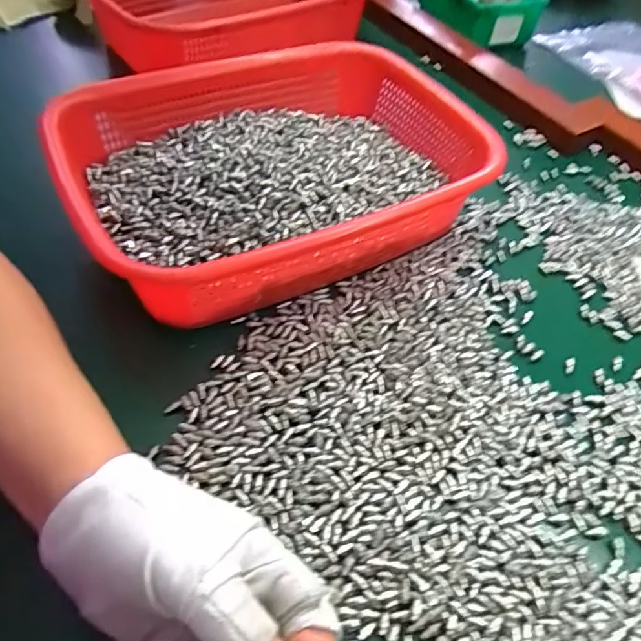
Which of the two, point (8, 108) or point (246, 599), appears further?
point (8, 108)

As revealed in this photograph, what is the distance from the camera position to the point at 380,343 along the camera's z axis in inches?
13.12

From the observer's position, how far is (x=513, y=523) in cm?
26.8

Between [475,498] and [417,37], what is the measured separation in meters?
0.50

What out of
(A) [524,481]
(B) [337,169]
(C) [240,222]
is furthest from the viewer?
(B) [337,169]

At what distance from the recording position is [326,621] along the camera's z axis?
19.3 cm

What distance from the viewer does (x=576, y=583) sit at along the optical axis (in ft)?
0.83

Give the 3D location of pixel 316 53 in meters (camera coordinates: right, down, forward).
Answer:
(-0.004, -0.226, 0.437)

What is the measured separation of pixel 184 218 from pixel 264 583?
9.10 inches

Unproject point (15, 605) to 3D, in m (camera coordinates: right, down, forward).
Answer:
(-0.175, 0.164, 0.297)

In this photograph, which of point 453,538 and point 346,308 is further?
point 346,308

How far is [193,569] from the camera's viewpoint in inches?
7.11

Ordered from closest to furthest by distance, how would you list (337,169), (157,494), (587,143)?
(157,494) < (337,169) < (587,143)

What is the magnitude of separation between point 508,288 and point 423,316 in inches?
2.87

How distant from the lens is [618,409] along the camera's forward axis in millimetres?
317

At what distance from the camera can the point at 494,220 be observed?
1.386 feet

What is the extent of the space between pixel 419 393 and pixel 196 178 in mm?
206

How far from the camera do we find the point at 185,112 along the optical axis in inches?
15.75

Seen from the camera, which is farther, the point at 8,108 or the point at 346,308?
the point at 8,108

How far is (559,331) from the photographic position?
0.35 metres

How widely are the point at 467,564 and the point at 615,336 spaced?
0.655 feet

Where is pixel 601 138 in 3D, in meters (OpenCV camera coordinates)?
(0.267, -0.173, 0.491)

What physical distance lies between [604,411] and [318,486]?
18.3 centimetres
